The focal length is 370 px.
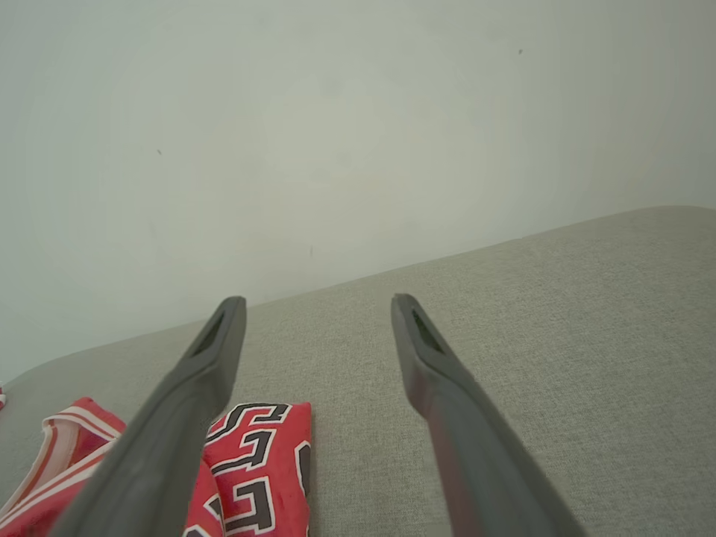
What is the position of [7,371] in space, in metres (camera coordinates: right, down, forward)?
(-0.870, 0.254, 0.806)

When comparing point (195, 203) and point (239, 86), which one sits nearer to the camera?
point (239, 86)

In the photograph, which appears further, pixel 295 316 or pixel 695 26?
pixel 695 26

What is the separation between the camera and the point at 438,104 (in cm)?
55.7

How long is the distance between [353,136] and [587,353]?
17.70 inches

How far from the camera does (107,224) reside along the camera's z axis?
0.65m

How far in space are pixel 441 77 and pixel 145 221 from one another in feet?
1.80

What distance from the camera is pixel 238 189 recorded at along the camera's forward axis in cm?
61.5

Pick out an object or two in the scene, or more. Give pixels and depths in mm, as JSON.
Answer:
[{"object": "garment", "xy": [260, 454], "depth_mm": 206}]

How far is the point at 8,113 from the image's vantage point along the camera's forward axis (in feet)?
1.93

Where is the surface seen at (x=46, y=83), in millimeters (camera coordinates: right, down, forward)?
(-511, -305, 569)

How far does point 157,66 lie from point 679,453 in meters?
0.72

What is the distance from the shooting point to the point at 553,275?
34.7 centimetres

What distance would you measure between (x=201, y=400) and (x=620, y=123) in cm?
67.5

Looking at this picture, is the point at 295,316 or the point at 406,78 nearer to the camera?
the point at 295,316

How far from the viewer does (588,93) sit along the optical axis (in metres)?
0.54

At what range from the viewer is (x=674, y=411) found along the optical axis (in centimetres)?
20.0

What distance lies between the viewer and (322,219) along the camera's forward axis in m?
0.63
